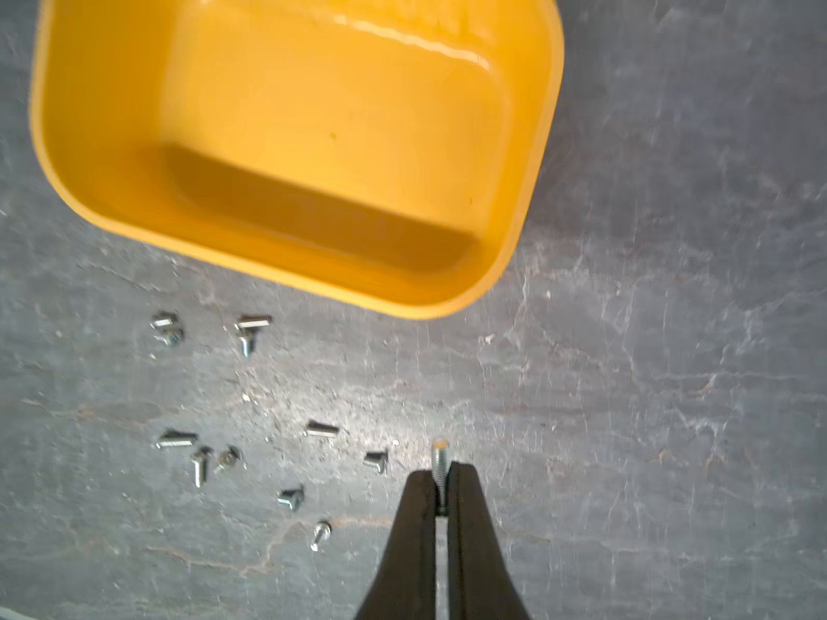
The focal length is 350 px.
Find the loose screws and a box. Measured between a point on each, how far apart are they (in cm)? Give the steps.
Loose screws: at (322, 429), depth: about 24.6 cm
Box: at (112, 161), depth: about 19.9 cm
Difference in the image plane: about 19.2 cm
Depth difference = 24.6 - 19.9 = 4.7 cm
Total distance = sqrt(difference in the image plane^2 + depth difference^2) = sqrt(19.2^2 + 4.7^2) = 19.8 cm
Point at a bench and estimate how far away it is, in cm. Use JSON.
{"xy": [703, 375], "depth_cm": 23.4}
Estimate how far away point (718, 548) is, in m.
0.244
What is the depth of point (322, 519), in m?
0.252
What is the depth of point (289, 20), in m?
0.221
